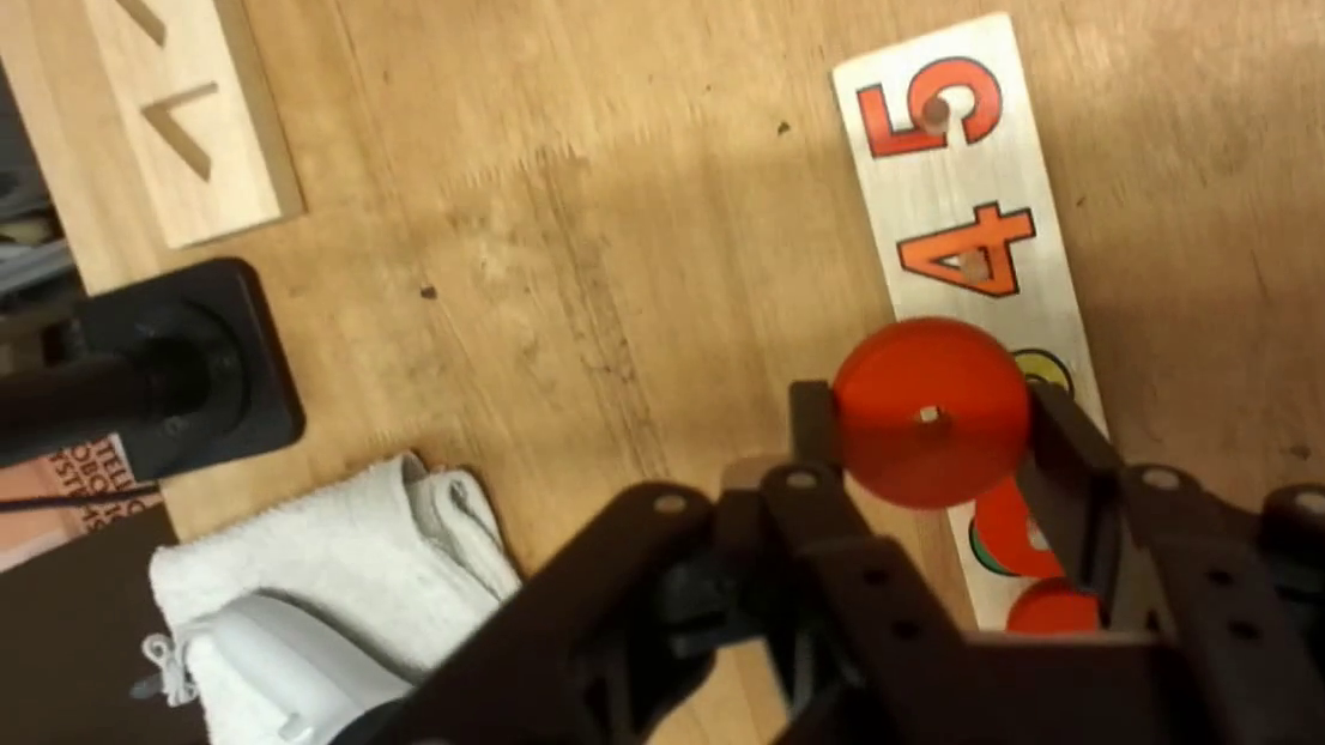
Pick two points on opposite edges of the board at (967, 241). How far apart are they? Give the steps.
Actual span ≈ 5.6 cm
Endpoints: (880, 263), (1057, 219)
Apparent span = √((1057 - 880)² + (263 - 219)²) = 182 px
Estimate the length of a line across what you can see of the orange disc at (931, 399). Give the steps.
Actual span ≈ 3.6 cm
Endpoints: (920, 318), (946, 507)
Apparent span = √((946 - 920)² + (507 - 318)²) = 191 px
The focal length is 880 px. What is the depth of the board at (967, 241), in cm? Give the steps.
Depth = focal length × actual span / apparent span = 880 × 5.6 / 182 = 27.1 cm
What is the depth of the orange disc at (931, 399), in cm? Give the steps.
Depth = focal length × actual span / apparent span = 880 × 3.6 / 191 = 16.6 cm
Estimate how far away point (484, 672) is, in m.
0.088
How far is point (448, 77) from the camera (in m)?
0.305
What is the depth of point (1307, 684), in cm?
7.9
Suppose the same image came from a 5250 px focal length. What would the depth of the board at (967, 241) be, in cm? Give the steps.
Depth = focal length × actual span / apparent span = 5250 × 5.6 / 182 = 161.5 cm
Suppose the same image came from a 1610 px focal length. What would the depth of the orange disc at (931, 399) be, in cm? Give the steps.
Depth = focal length × actual span / apparent span = 1610 × 3.6 / 191 = 30.3 cm
